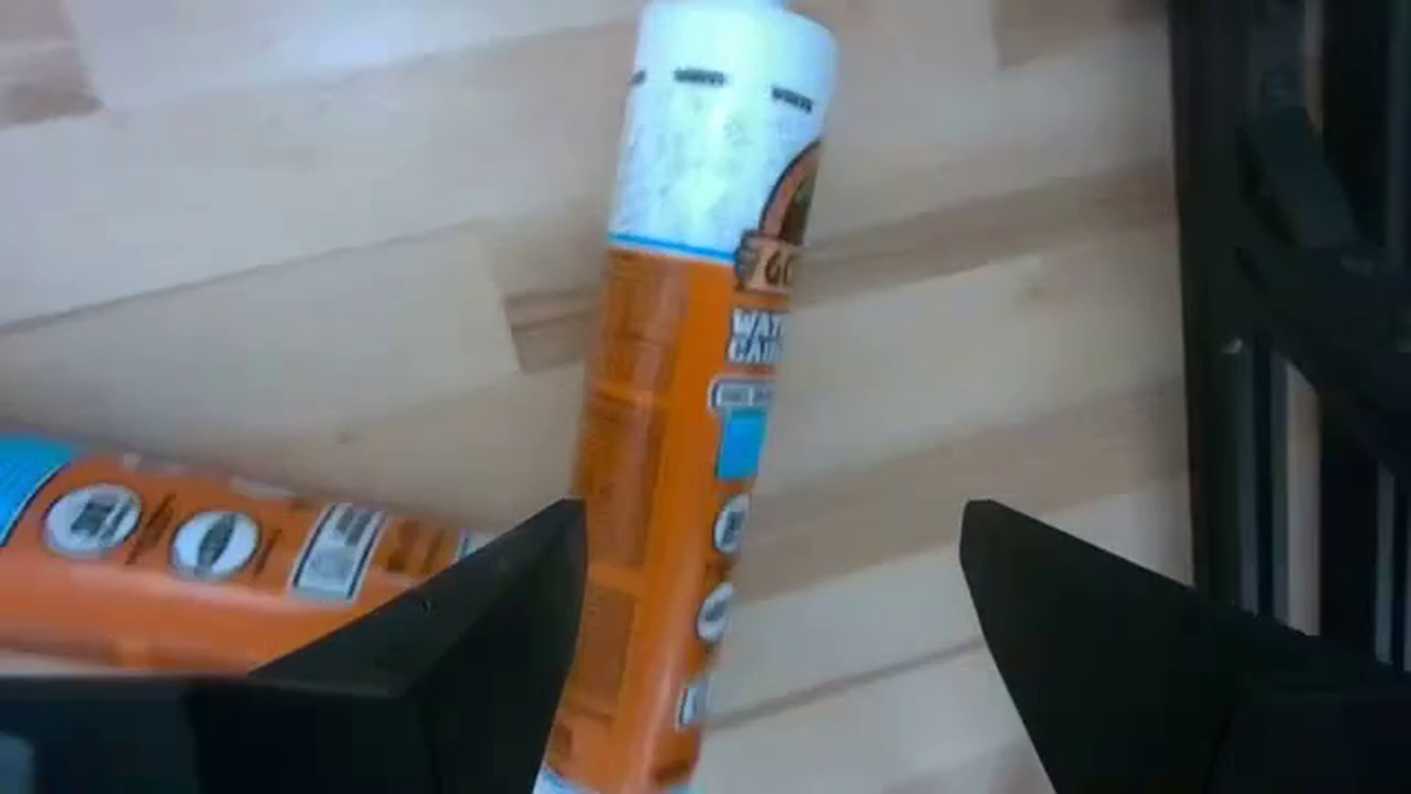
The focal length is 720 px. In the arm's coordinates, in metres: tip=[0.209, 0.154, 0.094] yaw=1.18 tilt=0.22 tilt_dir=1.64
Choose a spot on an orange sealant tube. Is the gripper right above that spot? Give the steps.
Orange sealant tube: pixel (184, 570)
Where the gripper would land: (708, 421)
Gap right in the image ≈ -0.113 m
Gap up in the image ≈ -0.029 m
Image right, in the arm's axes = (cos(yaw), sin(yaw)) = (cos(1.18), sin(1.18)) = (0.381, 0.925)
Image up, in the arm's axes = (-sin(yaw), cos(yaw)) = (-0.925, 0.381)
Move = gap right · image right + gap up · image up = -0.113 · (0.381, 0.925) + (-0.029) · (-0.925, 0.381) = (-0.016, -0.116) m
New position = tip + move = (0.209, 0.154) + (-0.016, -0.116) = (0.193, 0.038) m
Distance to move = √((-0.016)² + (-0.116)²) = 0.117 m
Lined up (within 0.02 m)? 0.117 ≥ 0.02, so no
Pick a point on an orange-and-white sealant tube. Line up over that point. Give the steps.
Orange-and-white sealant tube: pixel (737, 58)
Where the gripper would land: (708, 421)
Gap right in the image ≈ 0.007 m
Gap up in the image ≈ 0.077 m
Image right, in the arm's axes = (cos(yaw), sin(yaw)) = (cos(1.18), sin(1.18)) = (0.381, 0.925)
Image up, in the arm's axes = (-sin(yaw), cos(yaw)) = (-0.925, 0.381)
Move = gap right · image right + gap up · image up = 0.007 · (0.381, 0.925) + 0.077 · (-0.925, 0.381) = (-0.069, 0.036) m
New position = tip + move = (0.209, 0.154) + (-0.069, 0.036) = (0.140, 0.190) m
Distance to move = √((-0.069)² + 0.036²) = 0.078 m
Already lined up (within 0.02 m)? 0.078 ≥ 0.02, so no
